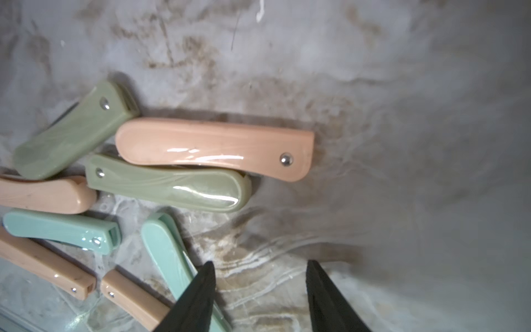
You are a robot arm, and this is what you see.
Measured from the camera, the closer of the mint knife at pixel (164, 244) and the peach knife at pixel (215, 146) is the peach knife.
To grasp the sage knife at pixel (169, 183), the gripper must open about 2.1 centimeters.
The 3D distance between the peach knife at pixel (215, 146) and the mint knife at pixel (164, 244) comes to 6.7 centimeters.
